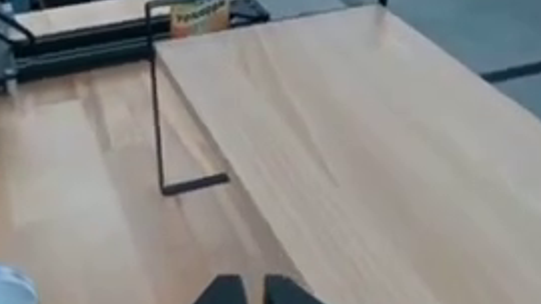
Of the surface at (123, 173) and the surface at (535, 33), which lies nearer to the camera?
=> The surface at (123, 173)
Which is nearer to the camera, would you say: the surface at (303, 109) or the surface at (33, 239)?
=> The surface at (303, 109)
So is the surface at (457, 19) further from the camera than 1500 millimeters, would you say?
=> Yes
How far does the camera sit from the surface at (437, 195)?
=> About 364 millimeters
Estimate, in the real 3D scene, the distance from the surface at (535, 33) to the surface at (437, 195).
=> About 2857 millimeters
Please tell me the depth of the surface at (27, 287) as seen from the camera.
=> About 358 millimeters
